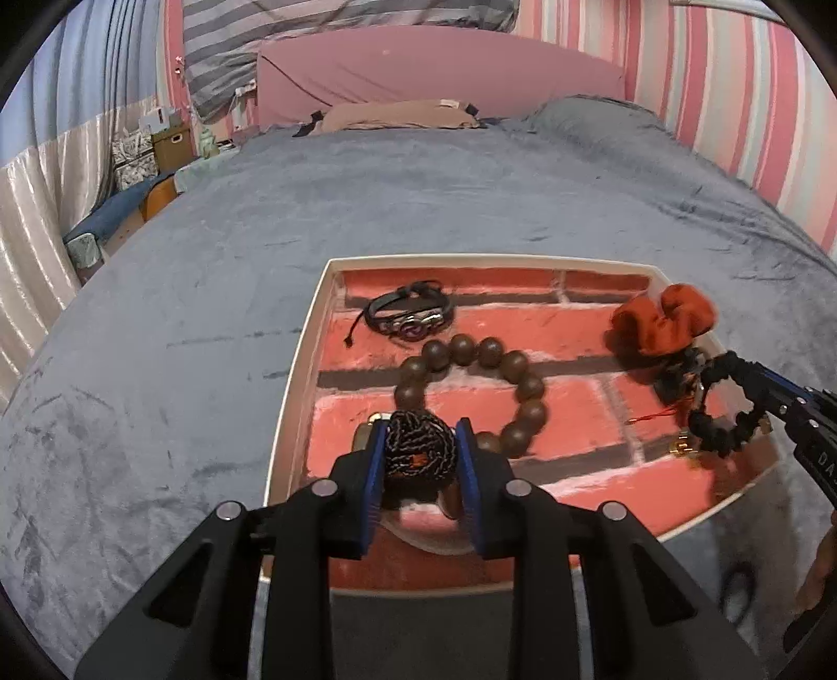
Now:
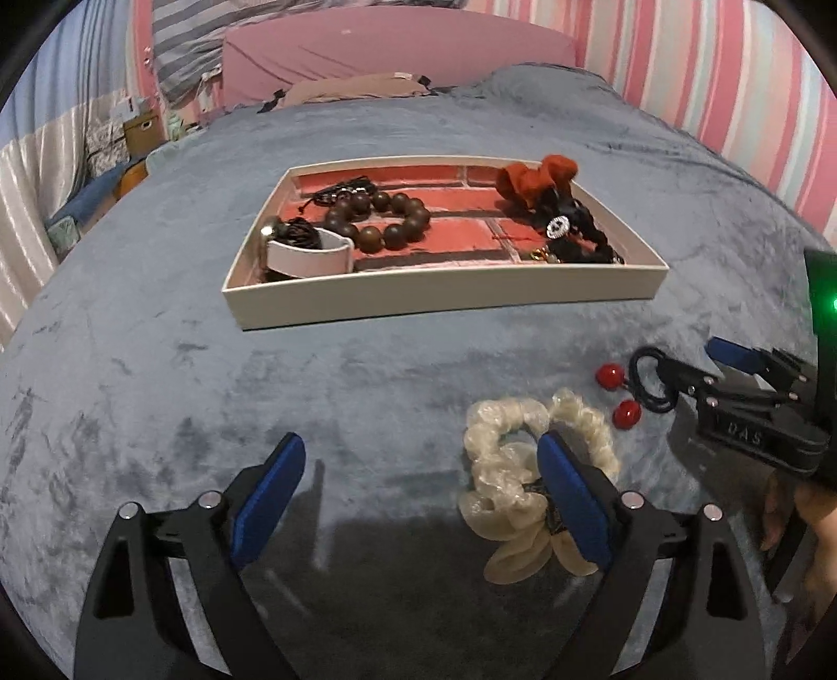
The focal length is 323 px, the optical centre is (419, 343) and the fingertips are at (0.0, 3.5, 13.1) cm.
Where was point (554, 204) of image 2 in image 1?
[684, 363]
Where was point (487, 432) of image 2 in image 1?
out of view
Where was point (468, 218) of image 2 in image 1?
[579, 378]
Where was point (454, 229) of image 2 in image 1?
[566, 406]
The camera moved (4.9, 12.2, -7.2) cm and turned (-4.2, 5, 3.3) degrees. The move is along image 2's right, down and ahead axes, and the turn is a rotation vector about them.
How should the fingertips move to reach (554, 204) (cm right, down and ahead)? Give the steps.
In image 1: (684, 363)
Lens distortion: too large to triangulate
Depth by eye ≈ 26.2 cm
Right of the camera ≈ 12.6 cm
Down from the camera ≈ -13.0 cm
From the fingertips = (right, down, depth) − fingertips = (12.6, -13.0, 26.2) − (0.0, 3.5, 13.1) = (12.6, -16.5, 13.1) cm
Between the fingers? no
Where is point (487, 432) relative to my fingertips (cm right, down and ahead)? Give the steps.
In image 1: out of view, so can't triangulate
Depth by eye ≈ 11.7 cm
Right of the camera ≈ 2.6 cm
Down from the camera ≈ 3.4 cm
From the fingertips = (right, down, depth) − fingertips = (2.6, 3.4, 11.7) − (0.0, 3.5, 13.1) = (2.6, -0.1, -1.4) cm
Between the fingers? maybe
